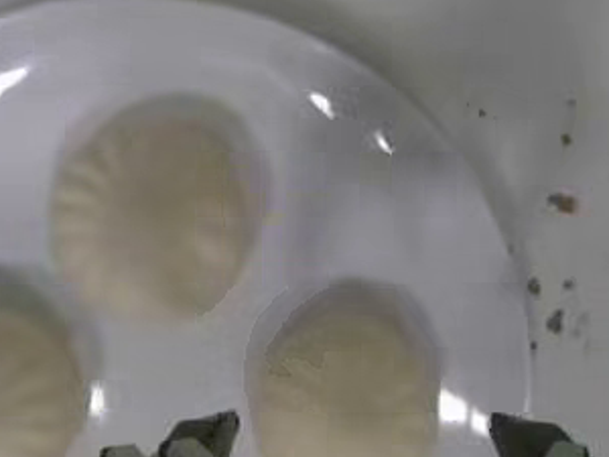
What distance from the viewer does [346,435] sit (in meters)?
0.29

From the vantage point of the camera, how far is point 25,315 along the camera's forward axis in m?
0.27

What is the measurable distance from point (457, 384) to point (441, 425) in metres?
0.02

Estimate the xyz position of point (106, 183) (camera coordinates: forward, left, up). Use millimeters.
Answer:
(275, 80, 18)

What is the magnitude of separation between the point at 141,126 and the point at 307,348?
11.5 cm

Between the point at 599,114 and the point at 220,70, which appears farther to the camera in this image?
the point at 599,114

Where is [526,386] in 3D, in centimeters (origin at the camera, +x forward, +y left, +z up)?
(29.2, -10.1, -7.2)

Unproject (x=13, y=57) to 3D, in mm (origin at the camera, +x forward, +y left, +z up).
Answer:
(257, 109, 63)

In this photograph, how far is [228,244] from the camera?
0.929ft

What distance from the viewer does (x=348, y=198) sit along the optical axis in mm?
286

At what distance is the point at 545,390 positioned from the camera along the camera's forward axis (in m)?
0.31

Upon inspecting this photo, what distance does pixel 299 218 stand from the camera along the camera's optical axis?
0.29 m

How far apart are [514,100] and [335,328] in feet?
0.44

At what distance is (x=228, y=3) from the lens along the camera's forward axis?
29.1 centimetres

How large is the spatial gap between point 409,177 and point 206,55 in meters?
0.10

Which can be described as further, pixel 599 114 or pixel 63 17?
pixel 599 114

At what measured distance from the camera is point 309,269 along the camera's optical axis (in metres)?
0.29

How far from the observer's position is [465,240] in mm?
285

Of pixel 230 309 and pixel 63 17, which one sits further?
pixel 230 309

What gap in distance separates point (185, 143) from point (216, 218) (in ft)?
0.11

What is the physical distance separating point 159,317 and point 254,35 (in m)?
0.12
